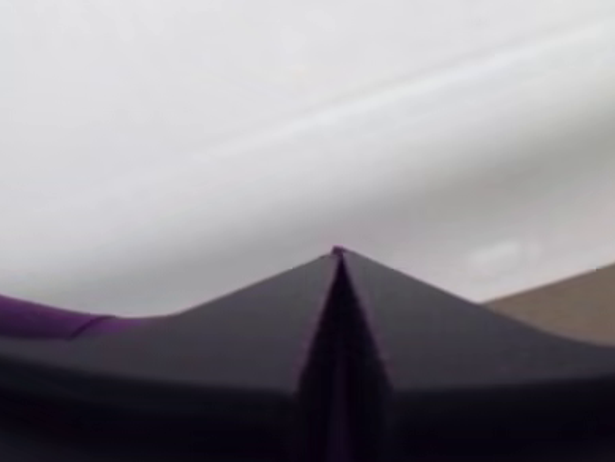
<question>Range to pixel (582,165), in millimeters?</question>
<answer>It's 517 mm away.</answer>
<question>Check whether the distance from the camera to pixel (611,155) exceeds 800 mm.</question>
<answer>no</answer>
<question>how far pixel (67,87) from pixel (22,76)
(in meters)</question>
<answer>The distance is about 0.051 m.</answer>
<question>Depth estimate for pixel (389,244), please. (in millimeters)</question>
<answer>Depth: 602 mm.</answer>
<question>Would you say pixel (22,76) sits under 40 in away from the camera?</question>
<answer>yes</answer>
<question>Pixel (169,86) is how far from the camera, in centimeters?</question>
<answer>Depth: 47.6 cm.</answer>
